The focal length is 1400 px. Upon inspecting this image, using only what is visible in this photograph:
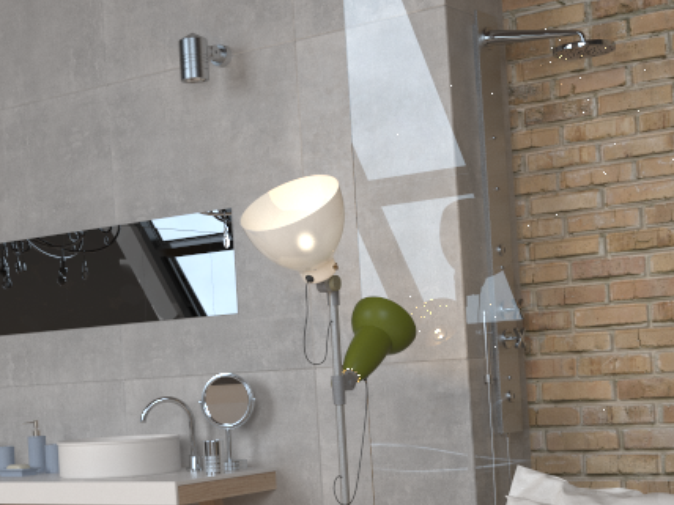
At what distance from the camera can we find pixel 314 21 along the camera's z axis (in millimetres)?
4842

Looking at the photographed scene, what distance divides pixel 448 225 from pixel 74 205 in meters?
2.06

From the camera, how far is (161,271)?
515 cm

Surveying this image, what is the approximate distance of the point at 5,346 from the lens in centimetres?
558

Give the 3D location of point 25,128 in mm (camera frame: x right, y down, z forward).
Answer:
(-1246, -501, 5559)

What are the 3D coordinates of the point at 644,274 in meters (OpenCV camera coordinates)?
(0.75, 0.06, 3.53)

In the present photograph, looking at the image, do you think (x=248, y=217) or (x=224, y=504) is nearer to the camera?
(x=248, y=217)

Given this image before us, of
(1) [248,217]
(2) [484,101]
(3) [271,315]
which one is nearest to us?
(1) [248,217]

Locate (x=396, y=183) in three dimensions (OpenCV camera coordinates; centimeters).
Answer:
(16, -19, 392)

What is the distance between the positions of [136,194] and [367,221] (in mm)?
1536

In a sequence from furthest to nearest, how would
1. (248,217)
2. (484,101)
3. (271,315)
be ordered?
1. (271,315)
2. (484,101)
3. (248,217)

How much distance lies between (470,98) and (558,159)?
1.01 ft

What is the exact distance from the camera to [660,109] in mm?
3531

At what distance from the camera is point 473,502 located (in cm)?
375

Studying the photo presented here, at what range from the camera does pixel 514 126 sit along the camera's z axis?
374 centimetres

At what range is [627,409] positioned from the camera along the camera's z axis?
3.54 metres

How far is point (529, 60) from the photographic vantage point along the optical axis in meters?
3.72

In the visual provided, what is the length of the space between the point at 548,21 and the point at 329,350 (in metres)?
1.51

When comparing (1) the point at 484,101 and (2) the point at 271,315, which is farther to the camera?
(2) the point at 271,315

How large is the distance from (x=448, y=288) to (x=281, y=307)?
1165 millimetres

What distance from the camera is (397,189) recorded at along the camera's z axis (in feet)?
12.8

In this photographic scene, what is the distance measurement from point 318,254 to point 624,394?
0.84 meters

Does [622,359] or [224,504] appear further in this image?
[224,504]
